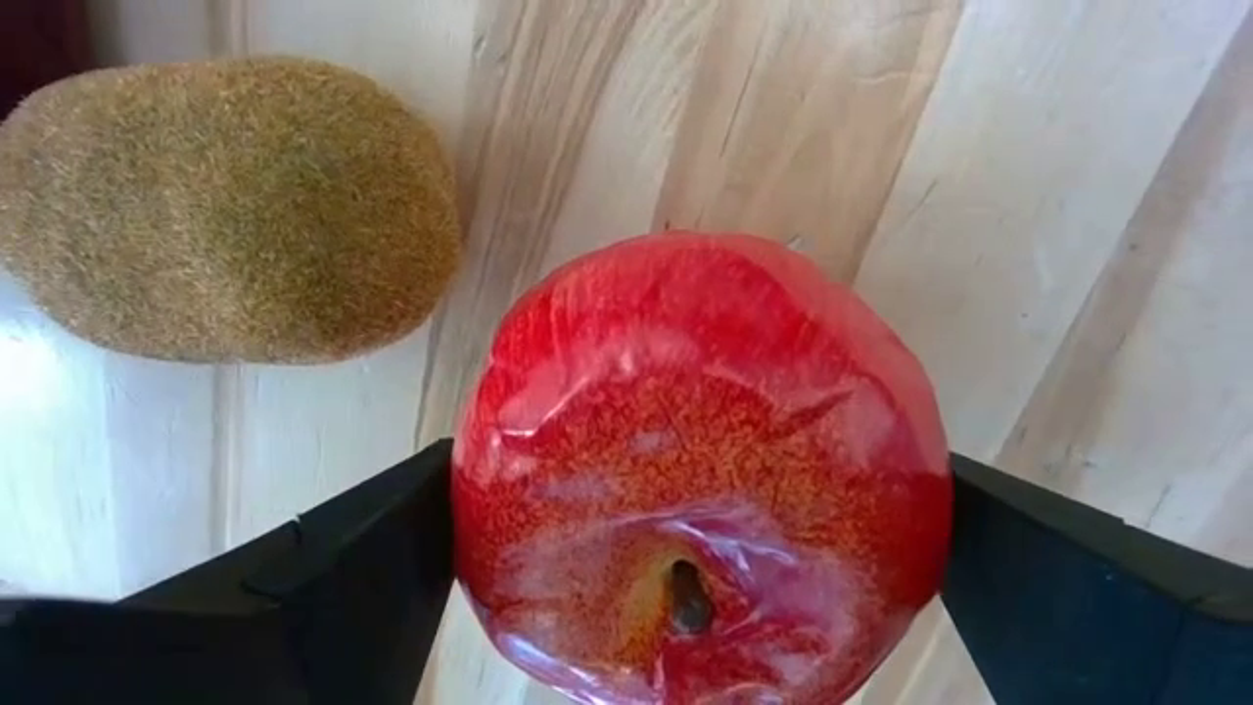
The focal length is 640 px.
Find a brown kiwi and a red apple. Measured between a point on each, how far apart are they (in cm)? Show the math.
Brown kiwi: pixel (226, 204), depth ≈ 9.1 cm
Red apple: pixel (696, 451), depth ≈ 7.8 cm
Offset in the image plane ≈ 7.5 cm
Depth offset = 9.1 - 7.8 = 1.3 cm
Total distance = √(offset in the image plane² + depth offset²) = √(7.5² + 1.3²) = 7.6 cm
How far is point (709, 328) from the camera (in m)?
0.077
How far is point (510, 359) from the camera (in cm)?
8.6
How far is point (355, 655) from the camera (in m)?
0.071
